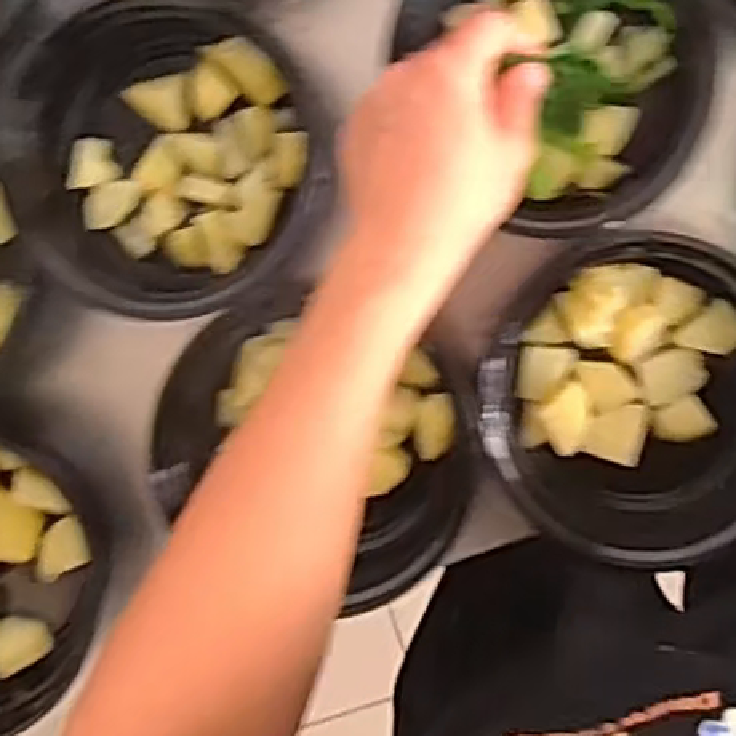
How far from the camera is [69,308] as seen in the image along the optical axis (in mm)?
626

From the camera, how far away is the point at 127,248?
0.59 metres

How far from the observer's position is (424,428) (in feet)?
1.88

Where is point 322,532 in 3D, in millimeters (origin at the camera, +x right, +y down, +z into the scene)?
(-15, 58, 399)

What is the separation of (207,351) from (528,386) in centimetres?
17.0

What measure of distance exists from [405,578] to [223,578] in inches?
6.97

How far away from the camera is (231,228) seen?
1.858 ft

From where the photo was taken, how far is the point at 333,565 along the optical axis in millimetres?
407

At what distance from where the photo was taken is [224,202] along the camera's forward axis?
22.29 inches

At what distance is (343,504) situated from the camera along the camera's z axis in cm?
40.5

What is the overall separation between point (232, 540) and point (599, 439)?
0.770 ft

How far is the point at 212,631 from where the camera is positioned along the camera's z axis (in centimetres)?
38.2

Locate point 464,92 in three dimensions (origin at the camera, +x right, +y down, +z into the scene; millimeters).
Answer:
(40, -115, 415)

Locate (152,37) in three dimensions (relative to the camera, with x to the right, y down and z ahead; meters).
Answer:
(-0.120, -0.186, 0.573)

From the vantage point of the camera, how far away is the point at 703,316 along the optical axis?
1.758ft

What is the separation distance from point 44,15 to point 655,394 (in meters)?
0.40

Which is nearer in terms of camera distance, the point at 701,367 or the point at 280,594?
the point at 280,594

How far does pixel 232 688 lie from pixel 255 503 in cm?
6.1

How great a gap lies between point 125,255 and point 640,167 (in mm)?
287
